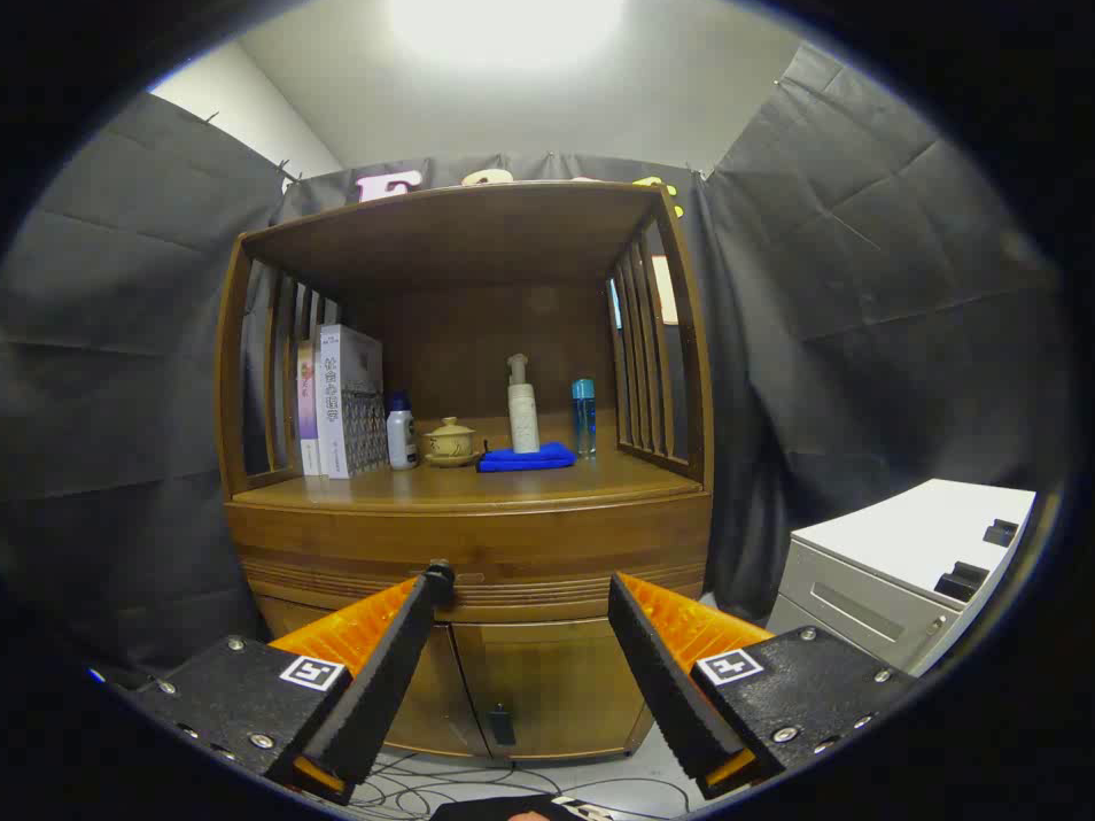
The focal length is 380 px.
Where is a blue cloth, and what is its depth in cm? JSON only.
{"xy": [557, 457], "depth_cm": 51.9}
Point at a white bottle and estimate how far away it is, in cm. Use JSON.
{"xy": [521, 392], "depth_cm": 59.7}
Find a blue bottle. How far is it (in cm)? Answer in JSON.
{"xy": [582, 388], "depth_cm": 58.2}
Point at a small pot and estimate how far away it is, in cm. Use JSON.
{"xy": [450, 440], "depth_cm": 55.7}
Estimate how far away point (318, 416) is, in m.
0.51
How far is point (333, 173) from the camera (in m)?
1.10
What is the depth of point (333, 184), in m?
1.10
